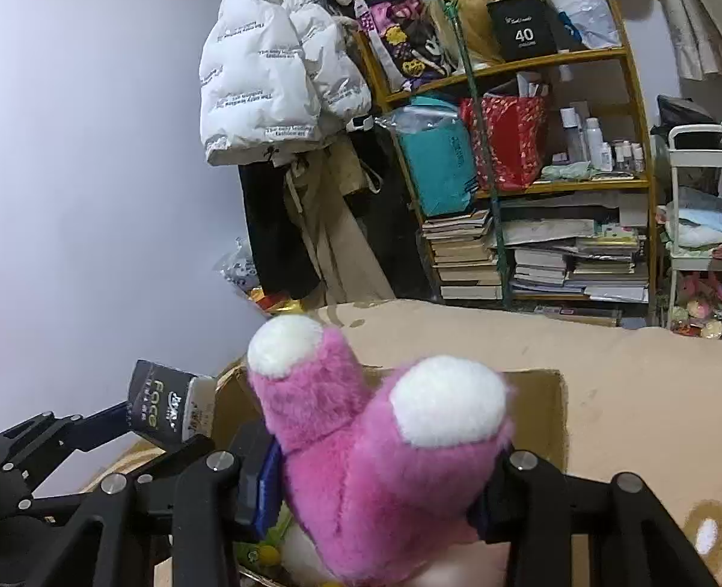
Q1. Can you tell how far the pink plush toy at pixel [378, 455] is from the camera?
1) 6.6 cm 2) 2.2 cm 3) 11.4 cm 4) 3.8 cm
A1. 1)

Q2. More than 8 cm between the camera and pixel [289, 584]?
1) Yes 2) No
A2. 1)

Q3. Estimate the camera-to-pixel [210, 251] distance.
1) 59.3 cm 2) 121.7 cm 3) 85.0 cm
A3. 2)

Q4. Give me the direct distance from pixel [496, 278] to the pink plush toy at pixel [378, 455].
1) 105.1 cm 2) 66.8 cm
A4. 1)

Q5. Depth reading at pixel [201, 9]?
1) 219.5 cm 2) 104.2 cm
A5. 2)

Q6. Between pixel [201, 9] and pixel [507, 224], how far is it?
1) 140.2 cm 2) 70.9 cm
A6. 1)

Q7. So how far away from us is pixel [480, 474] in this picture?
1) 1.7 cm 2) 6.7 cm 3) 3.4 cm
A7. 2)

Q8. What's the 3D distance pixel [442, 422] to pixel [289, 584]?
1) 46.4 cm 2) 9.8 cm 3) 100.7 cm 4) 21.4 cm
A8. 4)

